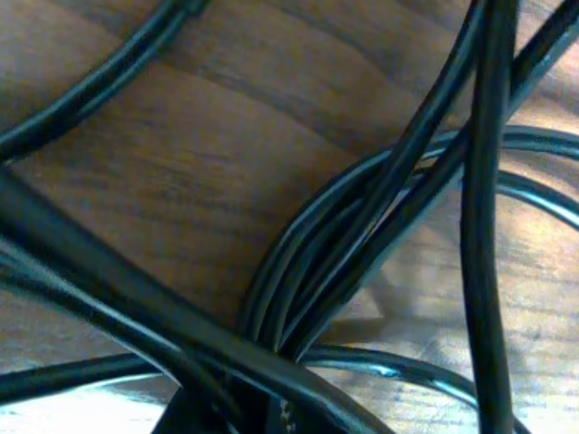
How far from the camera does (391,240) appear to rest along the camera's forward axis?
0.092m

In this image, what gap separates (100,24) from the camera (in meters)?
0.071

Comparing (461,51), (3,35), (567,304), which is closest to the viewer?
(3,35)

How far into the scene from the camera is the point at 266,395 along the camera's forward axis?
8.3 cm

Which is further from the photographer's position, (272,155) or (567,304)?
(567,304)

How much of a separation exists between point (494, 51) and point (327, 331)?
0.199 feet

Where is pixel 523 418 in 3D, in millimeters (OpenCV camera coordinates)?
(62, 54, 132)

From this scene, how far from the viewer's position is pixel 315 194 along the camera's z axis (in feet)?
0.294

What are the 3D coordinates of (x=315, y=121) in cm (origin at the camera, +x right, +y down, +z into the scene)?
(0.4, -1.7, 8.7)

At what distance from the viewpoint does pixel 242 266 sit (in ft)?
0.297

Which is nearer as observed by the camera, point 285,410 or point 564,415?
point 285,410

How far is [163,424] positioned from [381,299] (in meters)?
0.053

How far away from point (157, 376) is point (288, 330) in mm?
27

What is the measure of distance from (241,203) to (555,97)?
0.069 metres

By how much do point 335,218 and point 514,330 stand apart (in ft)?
0.203

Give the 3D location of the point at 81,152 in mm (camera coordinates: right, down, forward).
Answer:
(-33, -10, 75)

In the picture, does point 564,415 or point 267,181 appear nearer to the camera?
point 267,181

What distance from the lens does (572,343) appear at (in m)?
0.130

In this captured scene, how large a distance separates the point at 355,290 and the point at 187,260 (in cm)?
3.2

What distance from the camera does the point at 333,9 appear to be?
0.083 m

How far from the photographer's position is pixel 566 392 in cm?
13.5

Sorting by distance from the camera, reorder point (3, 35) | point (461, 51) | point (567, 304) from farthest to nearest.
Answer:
point (567, 304) > point (461, 51) > point (3, 35)

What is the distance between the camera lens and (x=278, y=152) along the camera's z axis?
0.284ft
